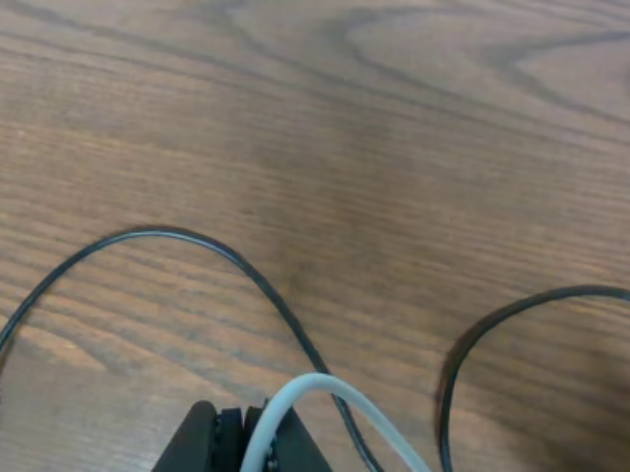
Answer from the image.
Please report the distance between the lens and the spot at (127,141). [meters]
0.33m.
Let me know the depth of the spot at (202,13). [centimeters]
37cm.
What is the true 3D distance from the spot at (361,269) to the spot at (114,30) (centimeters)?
24cm.
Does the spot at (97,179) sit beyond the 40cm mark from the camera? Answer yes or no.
No.
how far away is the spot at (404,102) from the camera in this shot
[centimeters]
36cm.
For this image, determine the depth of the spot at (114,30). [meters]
0.36m.
